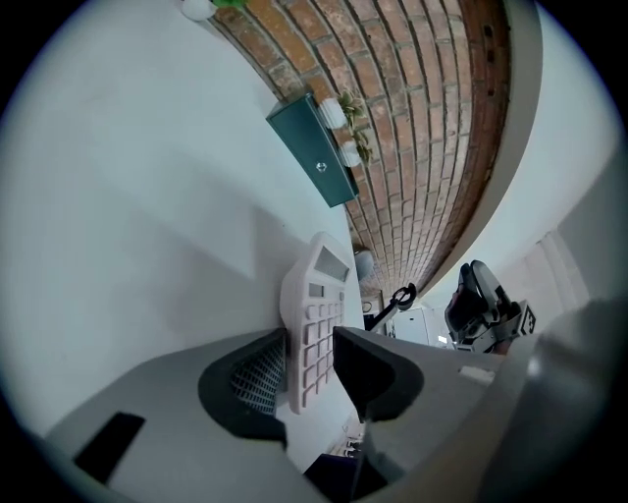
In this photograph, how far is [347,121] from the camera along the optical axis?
0.753ft

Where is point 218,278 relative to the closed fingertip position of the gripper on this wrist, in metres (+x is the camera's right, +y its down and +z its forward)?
(-0.067, -0.037, -0.027)

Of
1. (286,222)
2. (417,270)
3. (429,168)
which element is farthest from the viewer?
(417,270)

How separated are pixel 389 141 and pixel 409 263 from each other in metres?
1.126

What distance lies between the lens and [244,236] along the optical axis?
11.0 centimetres

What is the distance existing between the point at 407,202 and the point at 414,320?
11.836 ft

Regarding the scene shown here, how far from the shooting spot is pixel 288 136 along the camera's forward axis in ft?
0.679

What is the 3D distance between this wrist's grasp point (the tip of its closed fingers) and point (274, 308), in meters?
0.041

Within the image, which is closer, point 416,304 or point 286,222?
point 286,222

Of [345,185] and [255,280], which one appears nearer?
[255,280]

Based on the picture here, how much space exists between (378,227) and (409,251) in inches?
18.46

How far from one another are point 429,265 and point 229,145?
1.710 meters

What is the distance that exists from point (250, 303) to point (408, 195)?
0.690 metres

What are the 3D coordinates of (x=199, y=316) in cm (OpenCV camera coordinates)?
(-6.2, 3.6, 6.6)

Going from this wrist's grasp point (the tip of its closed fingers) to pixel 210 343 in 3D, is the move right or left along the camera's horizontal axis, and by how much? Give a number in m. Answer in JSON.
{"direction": "left", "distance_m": 0.065}

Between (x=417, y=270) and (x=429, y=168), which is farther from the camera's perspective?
(x=417, y=270)

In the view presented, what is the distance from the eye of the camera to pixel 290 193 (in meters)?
0.197

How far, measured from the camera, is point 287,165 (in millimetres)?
210

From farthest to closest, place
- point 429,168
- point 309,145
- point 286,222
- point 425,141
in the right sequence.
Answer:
point 429,168 > point 425,141 > point 309,145 > point 286,222

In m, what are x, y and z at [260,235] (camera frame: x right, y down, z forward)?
(-0.046, -0.015, 0.126)

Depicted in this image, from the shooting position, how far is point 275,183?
166mm

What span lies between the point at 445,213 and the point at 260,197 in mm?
914

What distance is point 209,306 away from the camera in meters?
0.073

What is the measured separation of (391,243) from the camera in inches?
34.37

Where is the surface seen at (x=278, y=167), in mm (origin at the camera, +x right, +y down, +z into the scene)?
(-46, -114, 182)

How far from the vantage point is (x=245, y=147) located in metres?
0.131

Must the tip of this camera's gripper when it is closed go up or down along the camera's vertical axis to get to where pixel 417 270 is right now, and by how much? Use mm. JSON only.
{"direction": "down", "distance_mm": 144}
